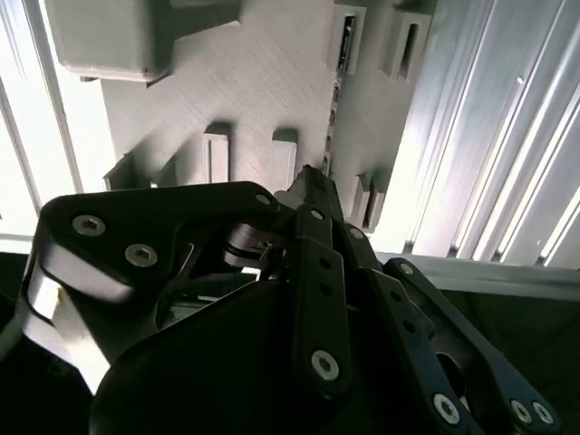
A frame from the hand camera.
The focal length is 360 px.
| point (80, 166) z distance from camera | 0.28 m |
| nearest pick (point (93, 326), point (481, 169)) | point (93, 326) |
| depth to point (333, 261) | 0.10 m |
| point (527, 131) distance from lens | 0.25 m |
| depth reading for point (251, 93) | 0.24 m |
